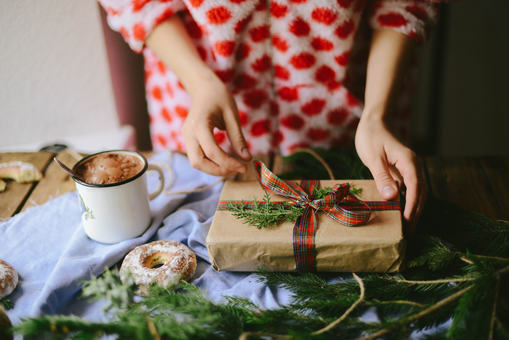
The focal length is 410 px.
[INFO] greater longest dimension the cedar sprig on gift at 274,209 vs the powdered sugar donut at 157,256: The cedar sprig on gift
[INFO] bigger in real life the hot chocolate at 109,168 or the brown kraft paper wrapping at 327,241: The brown kraft paper wrapping
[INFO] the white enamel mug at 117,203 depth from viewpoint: 46.8cm
